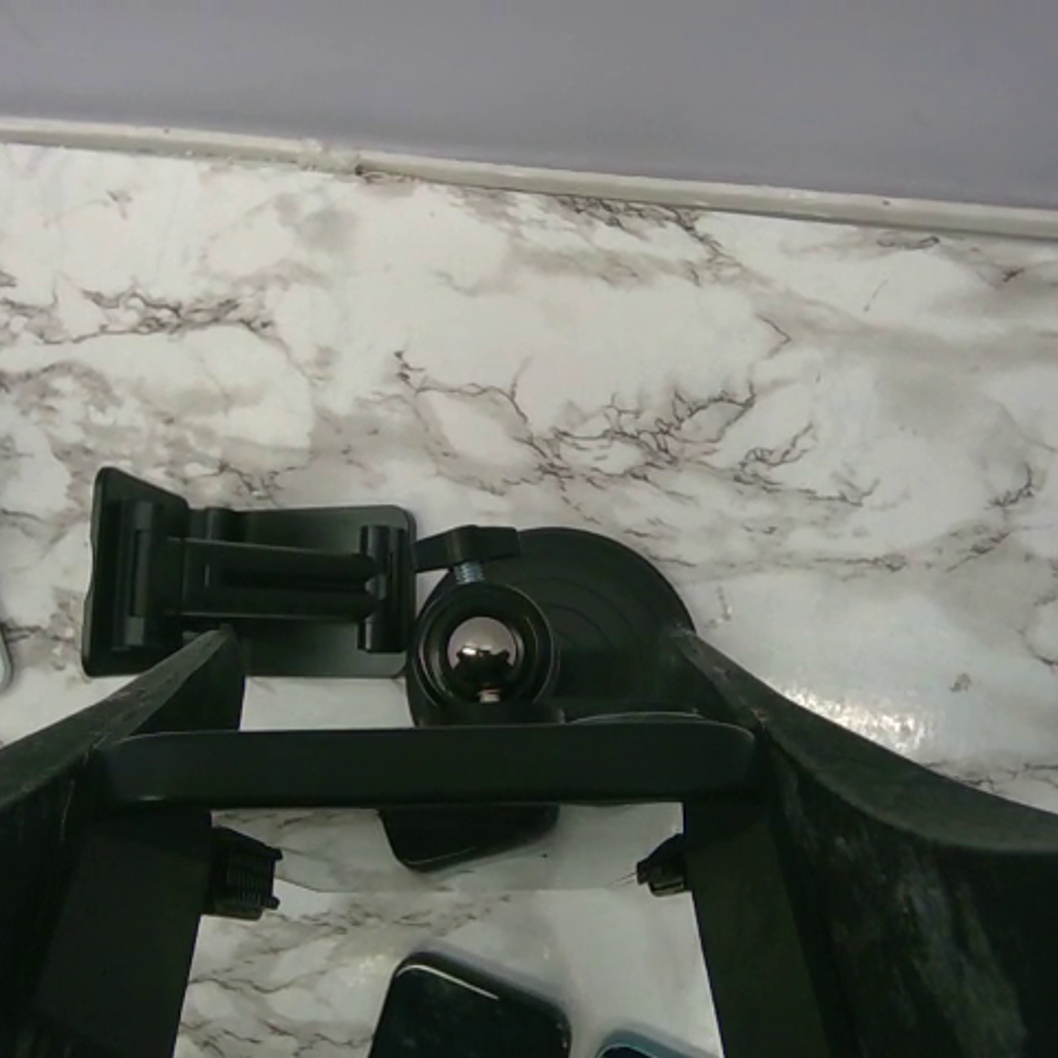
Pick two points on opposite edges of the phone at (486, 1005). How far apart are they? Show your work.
True span ≈ 6.5 cm
Endpoints: (384, 1005), (554, 1005)
Span in pixels = 554 - 384 = 170 px
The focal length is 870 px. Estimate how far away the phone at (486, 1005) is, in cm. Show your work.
Depth = focal length × true span / span in pixels = 870 × 6.5 / 170 = 33.3 cm
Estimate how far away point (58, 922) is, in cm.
8.5
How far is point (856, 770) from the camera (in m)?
0.083
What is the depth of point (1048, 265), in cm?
32.0
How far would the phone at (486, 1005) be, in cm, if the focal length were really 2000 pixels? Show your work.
Depth = focal length × true span / span in pixels = 2000 × 6.5 / 170 = 76.5 cm
